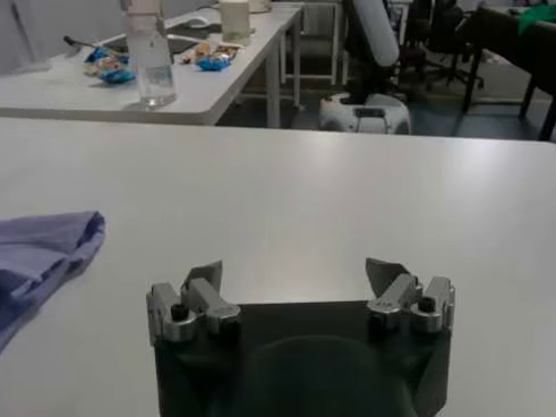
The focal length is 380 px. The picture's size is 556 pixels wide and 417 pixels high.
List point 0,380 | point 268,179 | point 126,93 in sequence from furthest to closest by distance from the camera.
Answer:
1. point 126,93
2. point 268,179
3. point 0,380

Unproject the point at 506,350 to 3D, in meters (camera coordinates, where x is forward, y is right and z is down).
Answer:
(0.267, 0.172, 0.106)

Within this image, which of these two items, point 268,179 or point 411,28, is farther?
point 411,28

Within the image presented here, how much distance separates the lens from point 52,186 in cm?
48.6

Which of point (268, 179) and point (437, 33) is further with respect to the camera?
point (437, 33)

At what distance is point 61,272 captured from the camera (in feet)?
1.154

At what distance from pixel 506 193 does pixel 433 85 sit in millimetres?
3494

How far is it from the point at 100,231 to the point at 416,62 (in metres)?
3.508

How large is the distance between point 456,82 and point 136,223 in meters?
3.888

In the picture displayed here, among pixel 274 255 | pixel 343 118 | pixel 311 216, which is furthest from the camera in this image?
pixel 343 118

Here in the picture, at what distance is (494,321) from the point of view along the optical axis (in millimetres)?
290

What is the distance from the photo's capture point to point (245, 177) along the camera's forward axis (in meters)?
0.490

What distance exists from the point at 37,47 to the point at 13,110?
0.317m

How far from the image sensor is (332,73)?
3583 mm

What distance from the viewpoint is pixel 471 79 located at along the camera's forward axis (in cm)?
277.8

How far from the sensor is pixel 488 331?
11.09 inches

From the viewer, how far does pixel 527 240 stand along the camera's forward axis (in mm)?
371

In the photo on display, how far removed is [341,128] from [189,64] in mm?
1290

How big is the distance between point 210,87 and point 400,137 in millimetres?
450

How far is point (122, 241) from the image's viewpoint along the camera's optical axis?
38.7 cm

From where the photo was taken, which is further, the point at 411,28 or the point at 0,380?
the point at 411,28

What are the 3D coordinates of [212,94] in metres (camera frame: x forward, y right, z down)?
(0.786, -0.134, -0.234)

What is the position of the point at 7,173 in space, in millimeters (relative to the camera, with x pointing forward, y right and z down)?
(515, -354, -45)
